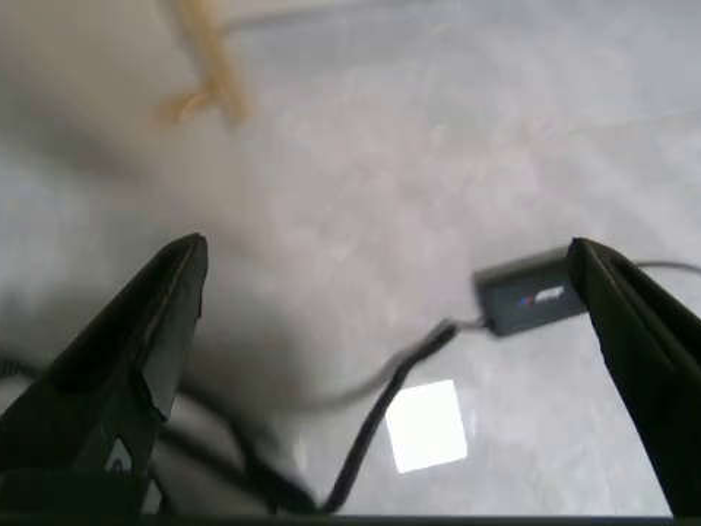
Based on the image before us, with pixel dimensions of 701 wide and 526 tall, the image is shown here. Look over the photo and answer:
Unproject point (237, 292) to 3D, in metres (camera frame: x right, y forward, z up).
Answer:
(-0.181, 0.763, -0.048)

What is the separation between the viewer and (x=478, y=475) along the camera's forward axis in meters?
0.726

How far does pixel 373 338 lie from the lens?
0.764 m

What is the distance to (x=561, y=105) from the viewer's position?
802mm

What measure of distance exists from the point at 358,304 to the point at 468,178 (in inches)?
10.95

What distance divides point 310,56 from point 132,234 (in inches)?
15.82

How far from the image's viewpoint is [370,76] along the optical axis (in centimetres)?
77.1

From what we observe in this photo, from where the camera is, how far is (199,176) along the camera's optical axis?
0.766 m

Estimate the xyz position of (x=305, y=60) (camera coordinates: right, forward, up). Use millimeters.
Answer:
(-72, 764, 325)

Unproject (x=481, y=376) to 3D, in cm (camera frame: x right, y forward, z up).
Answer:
(20.5, 74.9, -17.8)

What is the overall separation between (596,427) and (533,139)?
1.561 ft

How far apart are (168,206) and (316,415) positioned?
405 millimetres

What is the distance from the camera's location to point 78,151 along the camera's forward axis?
0.757m

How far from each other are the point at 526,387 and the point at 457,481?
179 mm

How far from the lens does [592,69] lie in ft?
2.623

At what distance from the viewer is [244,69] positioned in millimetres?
762

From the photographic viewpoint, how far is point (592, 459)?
72.9 cm

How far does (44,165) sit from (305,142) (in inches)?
16.29
